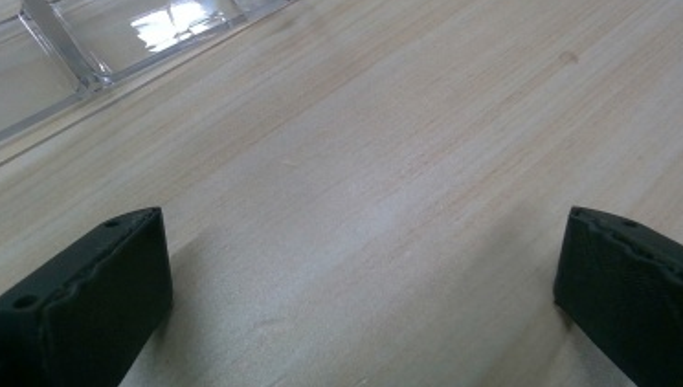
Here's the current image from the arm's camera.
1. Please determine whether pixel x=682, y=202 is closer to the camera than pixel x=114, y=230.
No.
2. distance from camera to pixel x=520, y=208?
10.9 cm.
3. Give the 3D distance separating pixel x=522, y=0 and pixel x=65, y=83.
15.9 cm.
